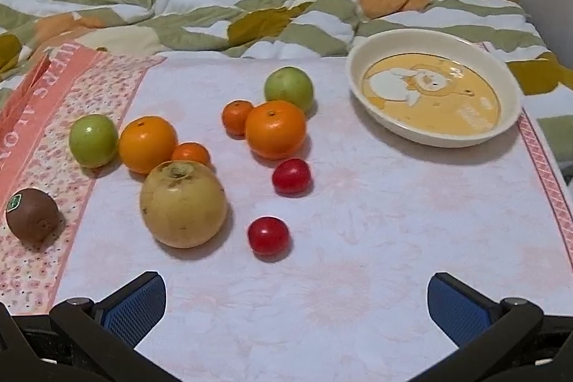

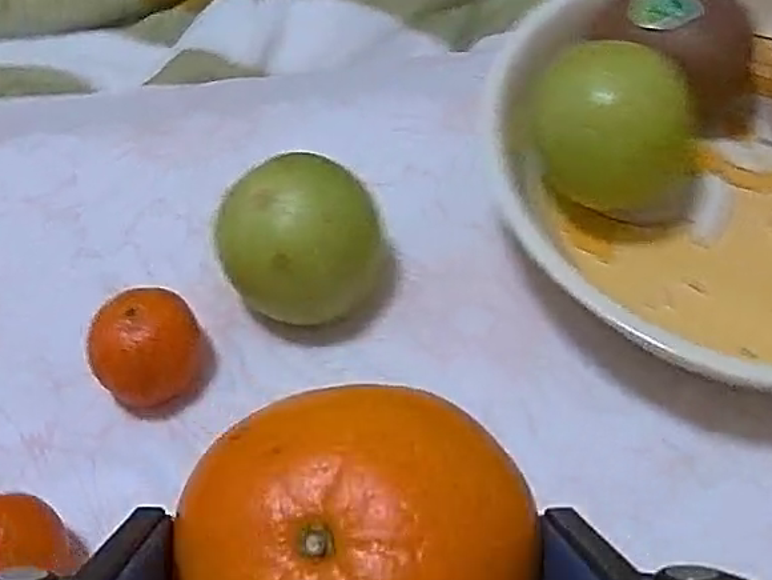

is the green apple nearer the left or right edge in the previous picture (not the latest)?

left

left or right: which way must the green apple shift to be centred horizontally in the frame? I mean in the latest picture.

left

